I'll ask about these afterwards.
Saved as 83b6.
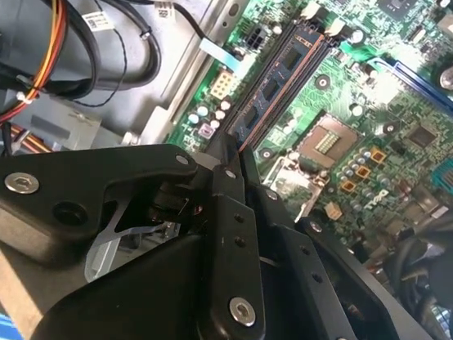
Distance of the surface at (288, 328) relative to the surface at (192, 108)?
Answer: approximately 209 millimeters
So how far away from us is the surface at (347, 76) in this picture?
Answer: approximately 249 millimeters
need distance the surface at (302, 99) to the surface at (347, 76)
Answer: approximately 37 millimeters
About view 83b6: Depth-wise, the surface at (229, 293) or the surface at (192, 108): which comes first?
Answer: the surface at (229, 293)
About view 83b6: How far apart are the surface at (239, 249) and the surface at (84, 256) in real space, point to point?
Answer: approximately 35 millimeters
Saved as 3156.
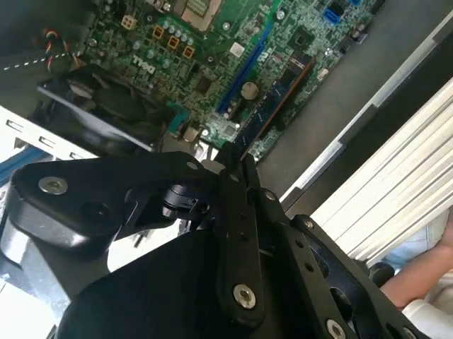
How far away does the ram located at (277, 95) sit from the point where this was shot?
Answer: approximately 143 millimeters
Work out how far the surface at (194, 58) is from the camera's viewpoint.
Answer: approximately 313 millimeters
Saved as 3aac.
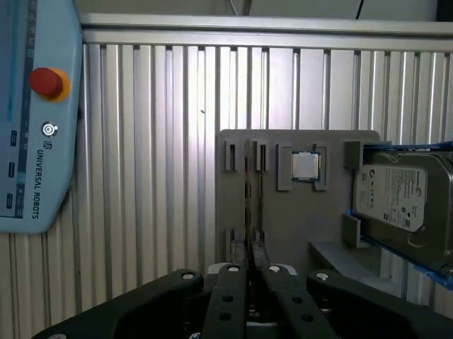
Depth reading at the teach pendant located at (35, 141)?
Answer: approximately 312 millimeters
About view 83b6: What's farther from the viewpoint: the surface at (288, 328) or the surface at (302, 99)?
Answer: the surface at (302, 99)
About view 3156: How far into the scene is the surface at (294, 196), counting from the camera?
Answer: approximately 215 millimeters
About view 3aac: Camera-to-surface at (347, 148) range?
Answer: approximately 344 millimeters
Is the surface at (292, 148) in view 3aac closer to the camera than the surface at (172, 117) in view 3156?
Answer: no
